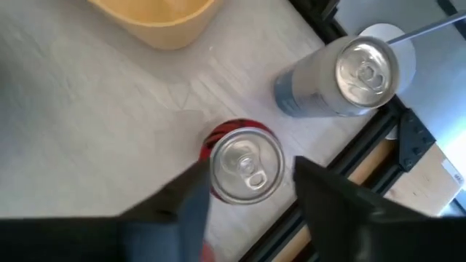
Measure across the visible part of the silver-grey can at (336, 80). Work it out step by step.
True span ≈ 5.9 cm
Opposite edges: (335, 40), (337, 115)
Span in pixels = sqrt((337 - 335)^2 + (115 - 40)^2) = 75 px
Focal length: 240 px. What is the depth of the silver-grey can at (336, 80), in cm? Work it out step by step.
Depth = focal length * true span / span in pixels = 240 * 5.9 / 75 = 18.9 cm
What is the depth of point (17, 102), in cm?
24.8
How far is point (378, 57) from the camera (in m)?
0.181
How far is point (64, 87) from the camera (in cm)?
25.5
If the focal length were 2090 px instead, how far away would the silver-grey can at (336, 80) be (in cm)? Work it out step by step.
Depth = focal length * true span / span in pixels = 2090 * 5.9 / 75 = 164.4 cm
